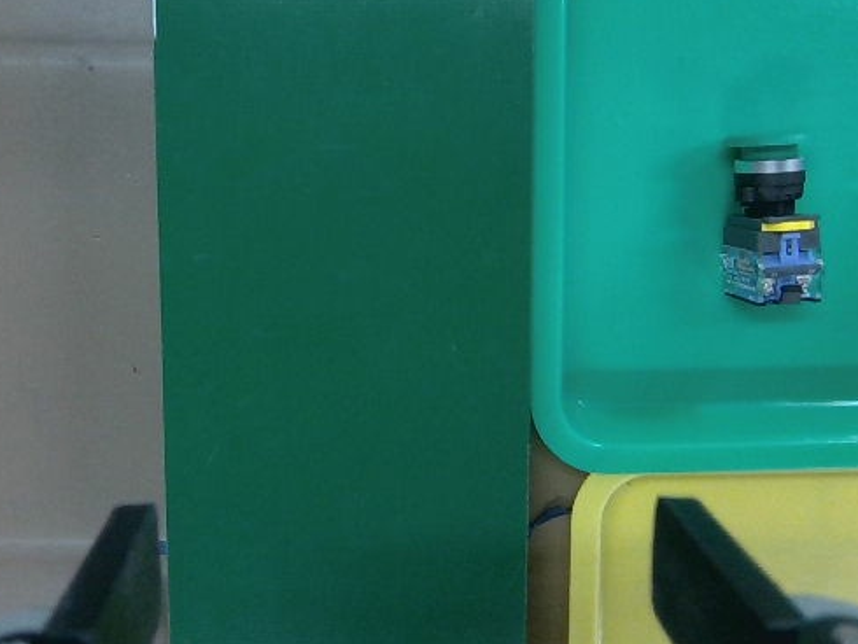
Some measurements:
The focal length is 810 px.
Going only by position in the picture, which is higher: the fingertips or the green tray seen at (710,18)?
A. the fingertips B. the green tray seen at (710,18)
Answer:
B. the green tray seen at (710,18)
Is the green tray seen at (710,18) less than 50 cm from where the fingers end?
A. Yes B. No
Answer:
A. Yes
